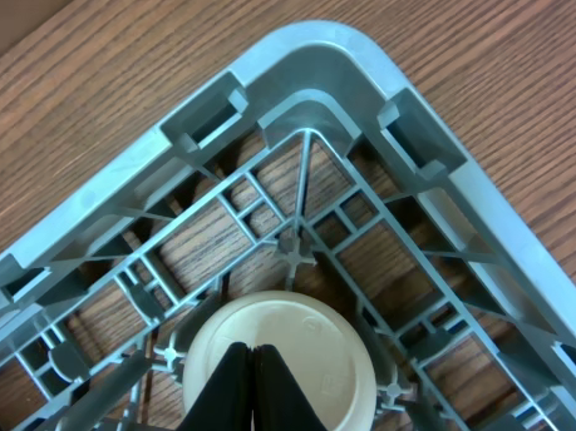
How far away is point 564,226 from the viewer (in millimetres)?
230

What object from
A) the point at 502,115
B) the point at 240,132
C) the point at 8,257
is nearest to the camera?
the point at 8,257

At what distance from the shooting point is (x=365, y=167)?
218mm

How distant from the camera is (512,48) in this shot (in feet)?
0.77

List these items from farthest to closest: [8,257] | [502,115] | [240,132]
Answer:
1. [502,115]
2. [240,132]
3. [8,257]

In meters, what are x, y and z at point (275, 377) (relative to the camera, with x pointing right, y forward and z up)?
(-0.002, 0.073, -0.029)

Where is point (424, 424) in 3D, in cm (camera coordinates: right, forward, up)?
(6.2, 19.1, -9.6)

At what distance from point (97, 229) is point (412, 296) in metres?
0.16

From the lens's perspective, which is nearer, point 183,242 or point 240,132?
point 240,132

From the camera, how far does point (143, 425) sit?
216 mm

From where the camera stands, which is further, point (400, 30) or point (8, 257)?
point (400, 30)

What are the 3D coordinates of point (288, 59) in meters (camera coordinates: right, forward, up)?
(0.000, 0.132, 0.051)

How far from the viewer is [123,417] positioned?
0.654ft

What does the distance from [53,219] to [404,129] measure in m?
0.12

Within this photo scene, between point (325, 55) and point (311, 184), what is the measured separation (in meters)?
0.10

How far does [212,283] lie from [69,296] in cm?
7.1

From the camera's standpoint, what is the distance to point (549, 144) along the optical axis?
231 mm

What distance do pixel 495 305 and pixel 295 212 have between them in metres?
0.10

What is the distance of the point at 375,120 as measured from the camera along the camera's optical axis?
0.15m

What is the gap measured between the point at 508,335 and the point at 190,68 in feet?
0.73

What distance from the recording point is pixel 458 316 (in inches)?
8.20

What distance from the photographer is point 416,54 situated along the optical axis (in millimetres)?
233

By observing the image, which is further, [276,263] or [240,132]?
[276,263]
